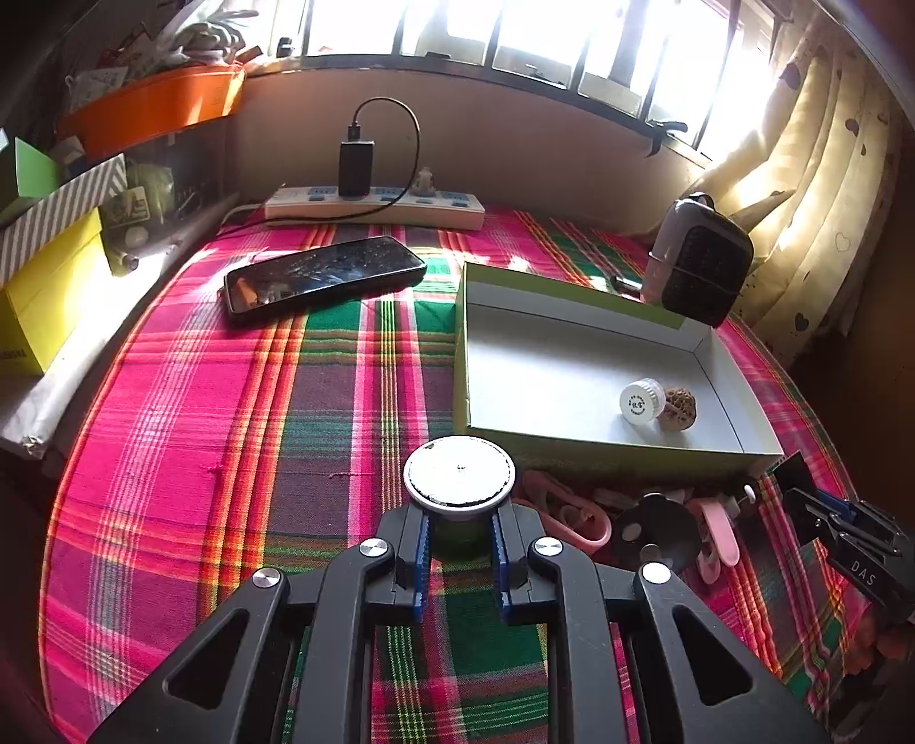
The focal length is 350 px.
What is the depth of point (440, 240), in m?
0.348
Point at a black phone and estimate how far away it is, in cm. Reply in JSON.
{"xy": [323, 275], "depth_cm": 24.5}
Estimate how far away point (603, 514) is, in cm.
14.3
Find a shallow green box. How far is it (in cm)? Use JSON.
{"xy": [601, 455], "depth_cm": 15.3}
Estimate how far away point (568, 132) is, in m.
0.426
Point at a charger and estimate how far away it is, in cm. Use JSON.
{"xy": [357, 170], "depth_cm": 32.8}
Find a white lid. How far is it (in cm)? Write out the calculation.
Pixel: (459, 473)
Endpoints: (403, 472), (514, 482)
Size in the image = √((514 − 403)² + (482 − 472)²) = 111 px
Physical size ≈ 3.4 cm
Distance = focal length × physical size / size in the image = 350 × 3.4 / 111 = 10.7 cm
